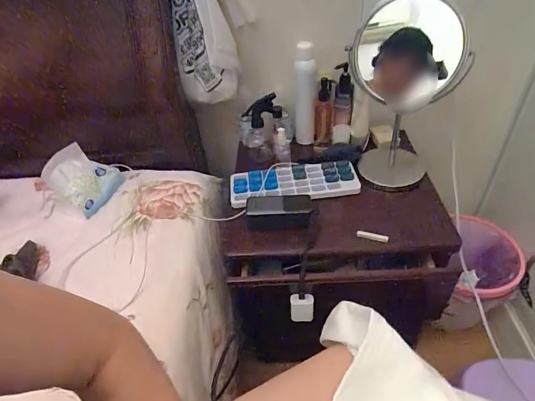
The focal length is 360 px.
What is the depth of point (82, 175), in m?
0.743
